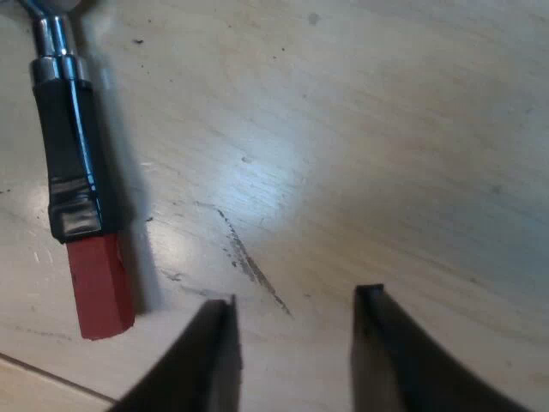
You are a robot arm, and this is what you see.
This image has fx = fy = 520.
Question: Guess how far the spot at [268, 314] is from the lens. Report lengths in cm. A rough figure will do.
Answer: Around 26 cm.

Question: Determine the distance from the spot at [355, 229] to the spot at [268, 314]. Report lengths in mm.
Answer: Around 60 mm.

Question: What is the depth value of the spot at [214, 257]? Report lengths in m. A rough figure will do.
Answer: Around 0.26 m.

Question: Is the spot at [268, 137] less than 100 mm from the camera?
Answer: No.

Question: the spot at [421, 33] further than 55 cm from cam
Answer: No.

